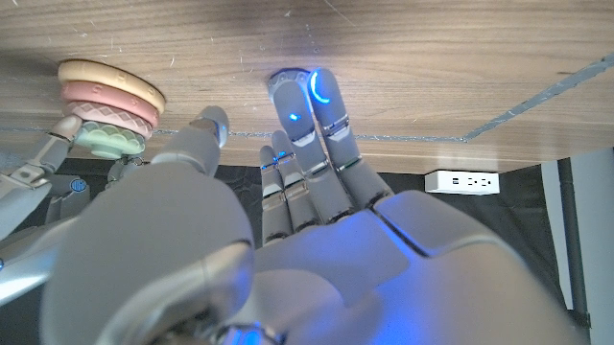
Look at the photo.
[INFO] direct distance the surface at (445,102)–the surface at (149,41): 11.5 in
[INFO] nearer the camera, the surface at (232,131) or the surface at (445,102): The surface at (445,102)
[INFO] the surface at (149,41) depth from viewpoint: 7.0 in
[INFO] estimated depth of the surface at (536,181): 19.7 in
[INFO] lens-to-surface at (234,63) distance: 7.8 in
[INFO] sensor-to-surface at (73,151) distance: 23.9 in
